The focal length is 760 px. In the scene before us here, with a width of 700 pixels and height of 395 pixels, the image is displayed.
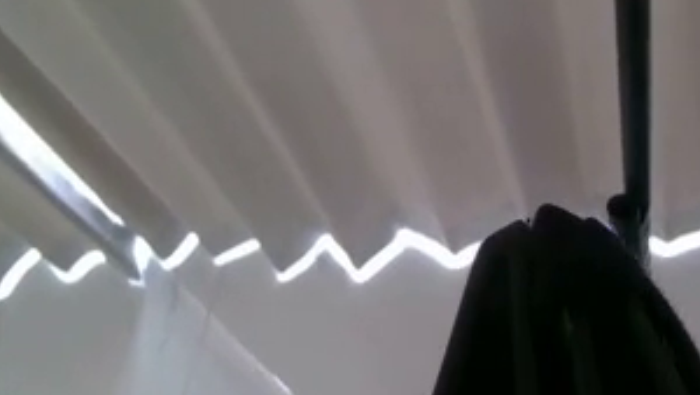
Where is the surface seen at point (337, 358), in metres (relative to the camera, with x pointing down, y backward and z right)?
(0.295, -1.394, -0.021)

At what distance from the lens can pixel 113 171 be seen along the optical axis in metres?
1.46

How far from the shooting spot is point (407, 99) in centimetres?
119.6

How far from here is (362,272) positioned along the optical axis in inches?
58.69

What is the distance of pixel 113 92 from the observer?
4.206 feet

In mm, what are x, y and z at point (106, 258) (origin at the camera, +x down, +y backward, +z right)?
(129, -1652, -491)

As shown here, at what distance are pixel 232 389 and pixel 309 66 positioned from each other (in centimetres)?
62.2

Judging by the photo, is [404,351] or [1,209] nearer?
[404,351]

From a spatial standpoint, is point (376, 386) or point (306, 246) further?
point (306, 246)

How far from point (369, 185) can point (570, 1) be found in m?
0.51

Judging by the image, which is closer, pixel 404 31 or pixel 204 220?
pixel 404 31

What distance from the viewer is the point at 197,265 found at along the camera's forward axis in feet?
5.38

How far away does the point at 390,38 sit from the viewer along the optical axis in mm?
1104

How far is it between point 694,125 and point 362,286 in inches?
26.63

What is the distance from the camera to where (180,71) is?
4.009 feet

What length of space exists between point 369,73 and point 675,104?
45.9 cm

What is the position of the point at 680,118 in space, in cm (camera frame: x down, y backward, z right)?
(-12.3, -111.4, 50.2)

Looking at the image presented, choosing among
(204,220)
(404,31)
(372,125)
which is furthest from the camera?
(204,220)

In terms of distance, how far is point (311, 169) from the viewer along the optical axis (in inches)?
52.59

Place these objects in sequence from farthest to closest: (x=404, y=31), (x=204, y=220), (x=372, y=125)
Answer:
(x=204, y=220) > (x=372, y=125) > (x=404, y=31)

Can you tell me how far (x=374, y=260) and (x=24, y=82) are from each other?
2.154 ft

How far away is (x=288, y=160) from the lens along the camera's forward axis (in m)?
1.34

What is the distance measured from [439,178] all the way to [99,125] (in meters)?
0.57
